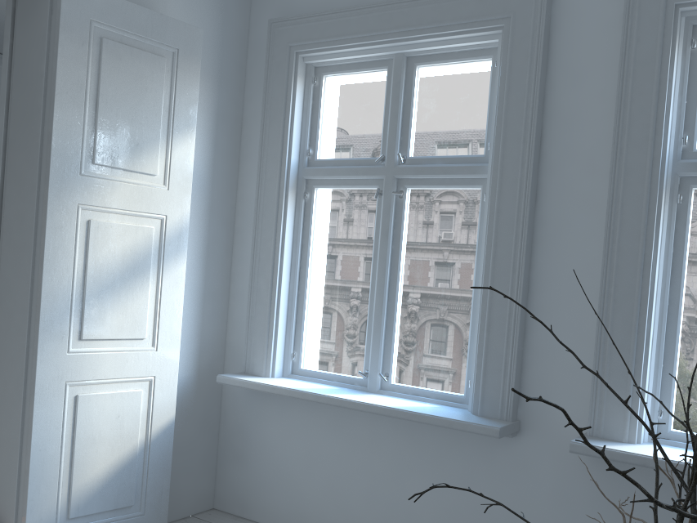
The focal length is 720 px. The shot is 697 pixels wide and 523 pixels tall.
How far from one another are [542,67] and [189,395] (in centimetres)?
224

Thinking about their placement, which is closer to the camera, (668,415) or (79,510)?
(668,415)

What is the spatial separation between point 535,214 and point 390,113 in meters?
0.86

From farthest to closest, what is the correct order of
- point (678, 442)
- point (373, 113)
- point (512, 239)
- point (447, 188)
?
point (373, 113) > point (447, 188) > point (512, 239) > point (678, 442)

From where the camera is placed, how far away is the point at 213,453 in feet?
12.4

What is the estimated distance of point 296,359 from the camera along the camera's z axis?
362 cm

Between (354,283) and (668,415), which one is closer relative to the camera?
(668,415)

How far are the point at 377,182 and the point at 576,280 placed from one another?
1.05 m

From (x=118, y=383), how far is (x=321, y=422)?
0.96 m

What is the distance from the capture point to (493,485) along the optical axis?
2974mm

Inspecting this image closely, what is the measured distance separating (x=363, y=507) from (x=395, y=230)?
4.23 feet

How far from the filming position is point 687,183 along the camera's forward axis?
8.87 feet

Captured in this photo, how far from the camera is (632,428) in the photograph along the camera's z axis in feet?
8.66

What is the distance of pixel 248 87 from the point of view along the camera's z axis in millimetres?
3821

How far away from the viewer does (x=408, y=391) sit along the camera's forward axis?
327 cm

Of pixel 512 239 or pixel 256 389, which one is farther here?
pixel 256 389

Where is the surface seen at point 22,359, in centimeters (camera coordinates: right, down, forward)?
(-130, 39, 286)

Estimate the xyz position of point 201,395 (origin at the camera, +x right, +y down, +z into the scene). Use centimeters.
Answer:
(-75, 69, 368)

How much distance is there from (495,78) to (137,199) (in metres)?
1.60

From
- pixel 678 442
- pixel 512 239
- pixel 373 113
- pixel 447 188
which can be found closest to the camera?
pixel 678 442

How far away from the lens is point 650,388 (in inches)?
105

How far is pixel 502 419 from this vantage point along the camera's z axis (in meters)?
2.91

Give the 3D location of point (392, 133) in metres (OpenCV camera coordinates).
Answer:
(0.20, -0.59, 3.37)
